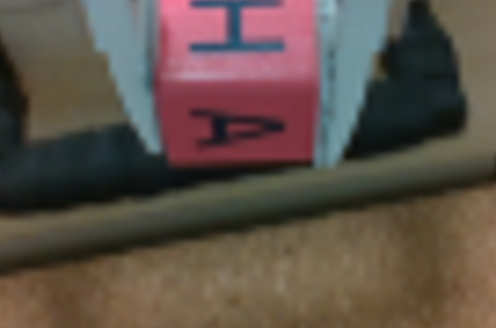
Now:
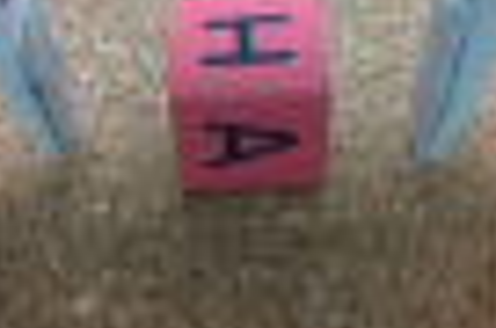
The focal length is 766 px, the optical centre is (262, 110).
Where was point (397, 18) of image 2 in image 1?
out of view
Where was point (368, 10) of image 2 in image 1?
out of view
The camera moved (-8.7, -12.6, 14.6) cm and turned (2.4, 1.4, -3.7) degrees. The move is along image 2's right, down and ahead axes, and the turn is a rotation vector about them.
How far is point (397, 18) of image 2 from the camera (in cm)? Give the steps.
Same point in image 1: out of view, so can't triangulate
Depth by eye ≈ 23.8 cm
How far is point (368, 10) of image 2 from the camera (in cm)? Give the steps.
Same point in image 1: out of view, so can't triangulate
Depth by eye ≈ 24.0 cm
